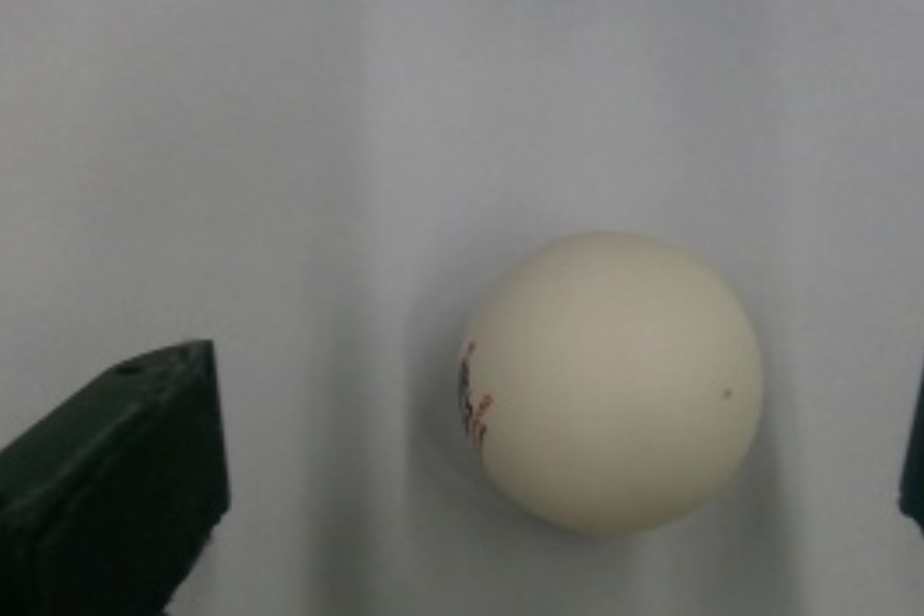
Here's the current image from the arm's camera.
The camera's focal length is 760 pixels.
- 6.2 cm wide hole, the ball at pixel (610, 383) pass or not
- Yes.
